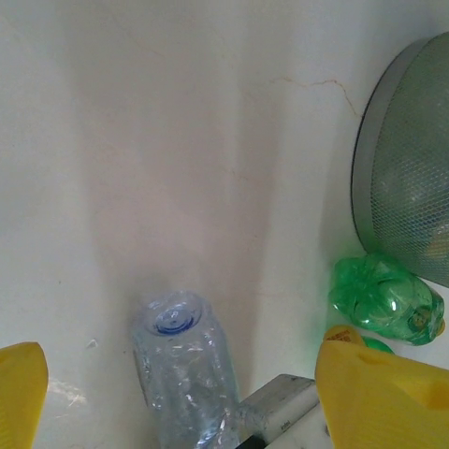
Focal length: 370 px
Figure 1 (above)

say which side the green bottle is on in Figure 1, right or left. Right.
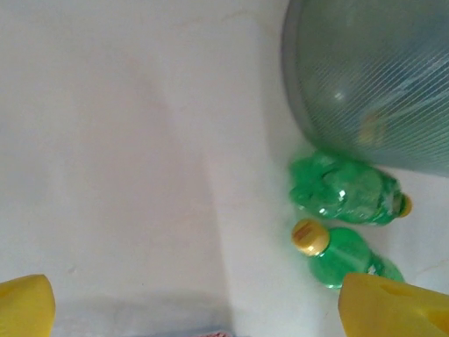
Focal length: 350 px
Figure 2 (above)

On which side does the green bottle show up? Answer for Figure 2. Right.
